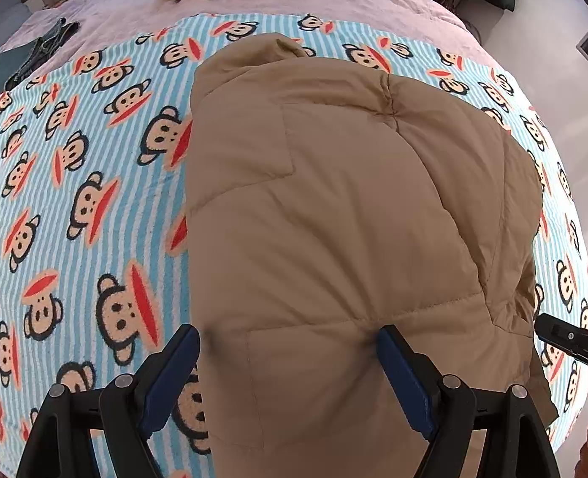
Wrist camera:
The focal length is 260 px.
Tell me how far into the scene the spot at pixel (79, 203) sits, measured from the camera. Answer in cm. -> That's 22.0 centimeters.
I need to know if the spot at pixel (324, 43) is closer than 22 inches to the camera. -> Yes.
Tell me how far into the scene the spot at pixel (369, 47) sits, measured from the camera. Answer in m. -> Looks like 0.348 meters.
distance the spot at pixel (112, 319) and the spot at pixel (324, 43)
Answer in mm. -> Roughly 471 millimeters in a straight line.
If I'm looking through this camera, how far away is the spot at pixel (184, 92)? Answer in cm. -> I'd say 27.4 centimeters.
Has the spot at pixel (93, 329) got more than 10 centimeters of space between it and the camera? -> Yes.
